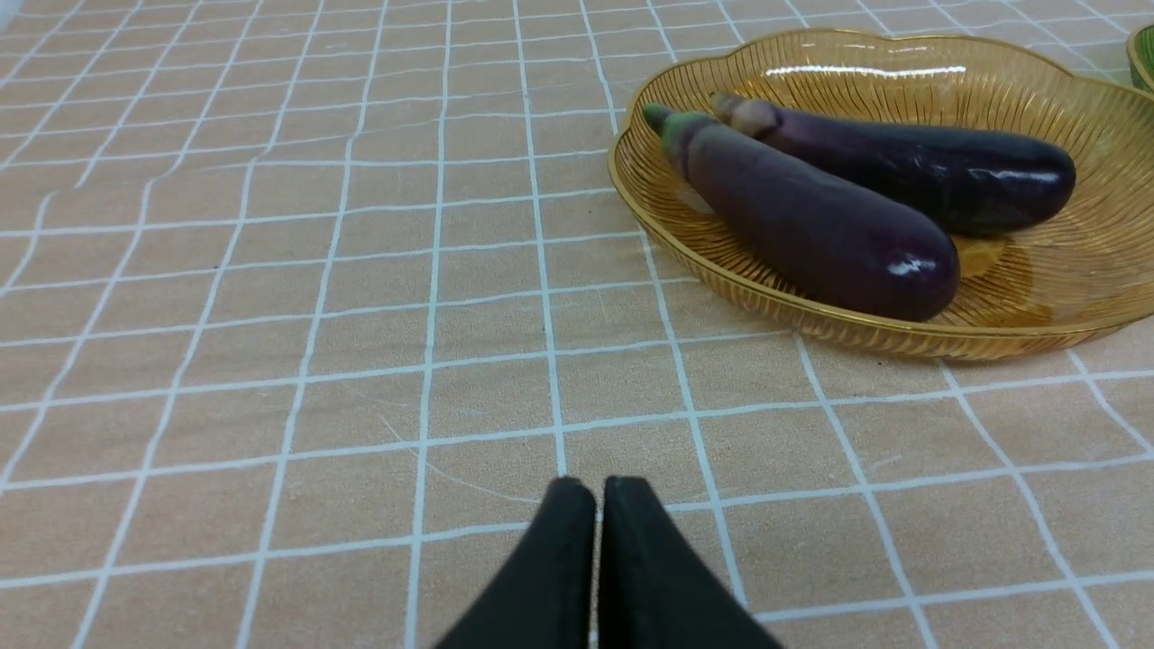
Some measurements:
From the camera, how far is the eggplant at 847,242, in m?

0.286 metres.

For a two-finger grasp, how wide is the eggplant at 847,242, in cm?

4.1 centimetres.

